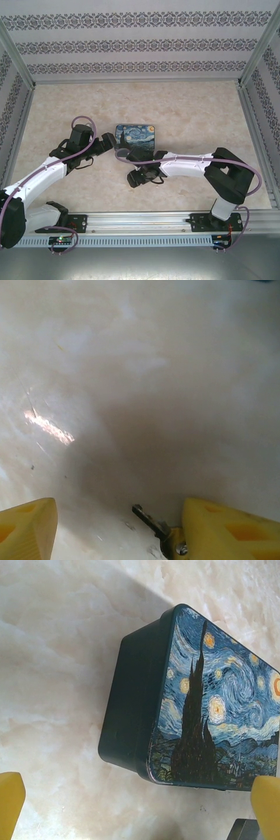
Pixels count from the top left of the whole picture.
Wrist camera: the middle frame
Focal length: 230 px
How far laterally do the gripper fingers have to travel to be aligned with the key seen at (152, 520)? Probably 1.4 cm right.
